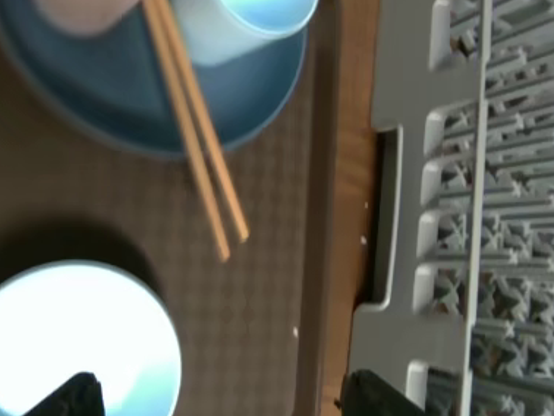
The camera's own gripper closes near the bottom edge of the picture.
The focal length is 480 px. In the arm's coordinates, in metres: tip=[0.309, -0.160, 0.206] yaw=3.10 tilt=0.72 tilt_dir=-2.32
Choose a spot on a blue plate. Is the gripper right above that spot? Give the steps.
Blue plate: at (93, 75)
Going straight down, the gripper lands at: (43, 307)
Gap right in the picture ≈ 0.027 m
Gap up in the picture ≈ 0.142 m
Picture right, in the arm's axes = (cos(yaw), sin(yaw)) = (cos(3.10), sin(3.10)) = (-0.999, 0.042)
Picture up, in the arm's axes = (-sin(yaw), cos(yaw)) = (-0.042, -0.999)
Move = gap right × picture right + gap up × picture up = 0.027 × (-0.999, 0.042) + 0.142 × (-0.042, -0.999) = (-0.033, -0.141) m
Goal = tip + move = (0.309, -0.160) + (-0.033, -0.141) = (0.276, -0.301) m
Length of the move = √((-0.033)² + (-0.141)²) = 0.145 m
Lined up (within 0.02 m)? 0.145 ≥ 0.02, so no
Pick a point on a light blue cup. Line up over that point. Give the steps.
Light blue cup: at (74, 320)
Going straight down, the gripper lands at: (43, 307)
Gap right in the picture ≈ 0.018 m
Gap up in the picture ≈ -0.009 m
Picture right, in the arm's axes = (cos(yaw), sin(yaw)) = (cos(3.10), sin(3.10)) = (-0.999, 0.042)
Picture up, in the arm's axes = (-sin(yaw), cos(yaw)) = (-0.042, -0.999)
Move = gap right × picture right + gap up × picture up = 0.018 × (-0.999, 0.042) + (-0.009) × (-0.042, -0.999) = (-0.018, 0.010) m
Goal = tip + move = (0.309, -0.160) + (-0.018, 0.010) = (0.291, -0.150) m
Length of the move = √((-0.018)² + 0.010²) = 0.021 m
Lined up before the move (within 0.02 m)? 0.021 ≥ 0.02, so no
